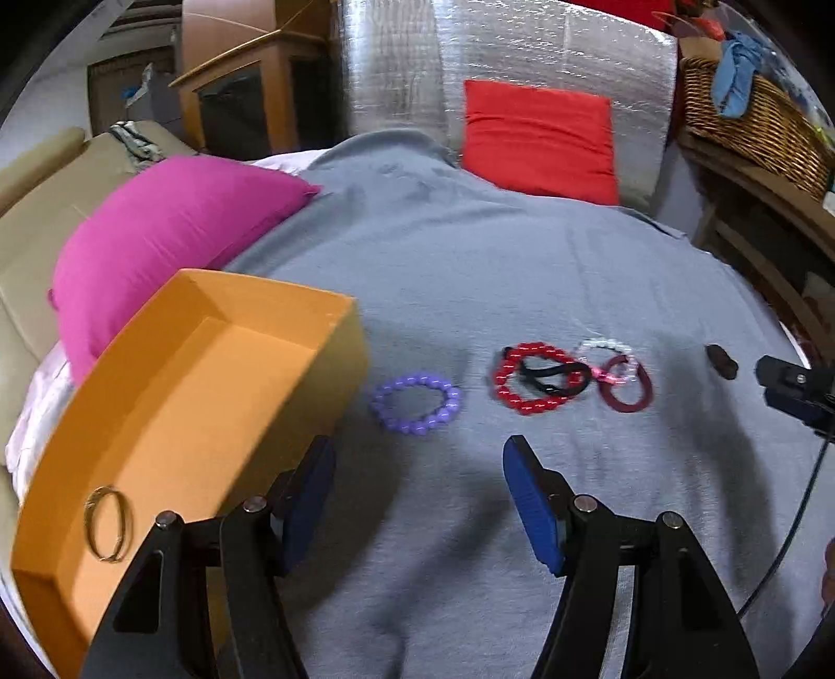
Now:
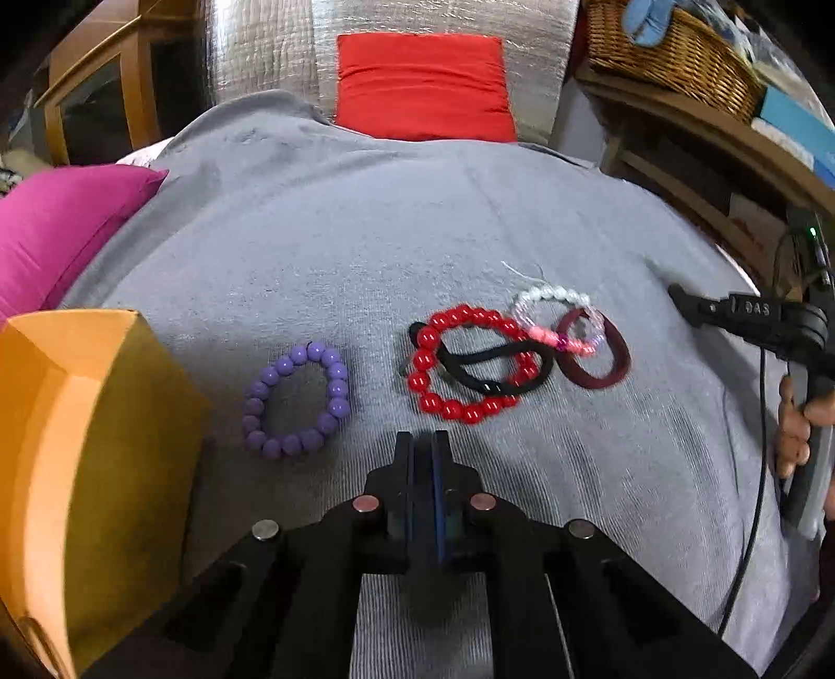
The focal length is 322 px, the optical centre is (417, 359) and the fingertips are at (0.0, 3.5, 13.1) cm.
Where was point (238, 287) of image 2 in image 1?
[388, 296]
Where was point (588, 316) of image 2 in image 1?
[627, 361]
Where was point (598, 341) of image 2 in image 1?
[631, 380]
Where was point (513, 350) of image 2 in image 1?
[570, 369]
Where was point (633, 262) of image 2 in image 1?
[684, 327]
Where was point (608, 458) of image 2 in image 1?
[619, 457]
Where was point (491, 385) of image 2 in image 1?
[550, 388]
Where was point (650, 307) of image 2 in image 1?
[686, 364]
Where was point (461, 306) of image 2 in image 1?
[539, 343]
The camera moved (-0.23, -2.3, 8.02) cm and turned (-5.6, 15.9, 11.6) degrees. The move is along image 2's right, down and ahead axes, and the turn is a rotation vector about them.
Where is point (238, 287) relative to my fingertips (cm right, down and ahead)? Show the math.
Match in image 1: (388, 296)
Lens distortion: too large to triangulate
Estimated depth ≈ 18.2 cm
Right of the camera ≈ -11.6 cm
Down from the camera ≈ -4.7 cm
From the fingertips = (right, down, depth) - fingertips = (-11.6, -4.7, 18.2) - (0.0, 3.5, 13.1) = (-11.6, -8.2, 5.1) cm
Would closing now pinch that exact spot? no
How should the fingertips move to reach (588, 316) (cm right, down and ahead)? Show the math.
Match in image 1: (627, 361)
Lens distortion: too large to triangulate
Estimated depth ≈ 16.3 cm
Right of the camera ≈ 9.7 cm
Down from the camera ≈ -2.5 cm
From the fingertips = (right, down, depth) - fingertips = (9.7, -2.5, 16.3) - (0.0, 3.5, 13.1) = (9.7, -6.0, 3.2) cm
Would closing now pinch that exact spot? no
